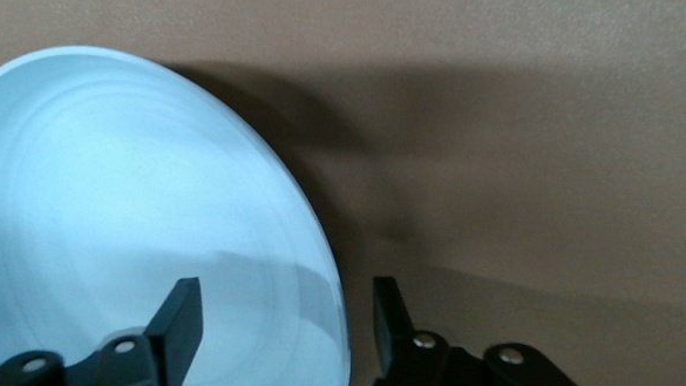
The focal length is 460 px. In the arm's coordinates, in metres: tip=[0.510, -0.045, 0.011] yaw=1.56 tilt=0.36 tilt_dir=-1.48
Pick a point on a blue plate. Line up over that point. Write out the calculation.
Blue plate: at (136, 224)
Spot straight below the gripper: (300, 280)
Error right in the picture ≈ -0.079 m
Error up in the picture ≈ 0.012 m
Picture right, in the arm's axes = (cos(yaw), sin(yaw)) = (cos(1.56), sin(1.56)) = (0.011, 1.000)
Picture up, in the arm's axes = (-sin(yaw), cos(yaw)) = (-1.000, 0.011)
Move = error right × picture right + error up × picture up = -0.079 × (0.011, 1.000) + 0.012 × (-1.000, 0.011) = (-0.013, -0.079) m
Target = tip + move = (0.510, -0.045) + (-0.013, -0.079) = (0.497, -0.124) m
Length of the move = √((-0.013)² + (-0.079)²) = 0.080 m
Lined up to begin with (within 0.02 m)? 0.080 ≥ 0.02, so no
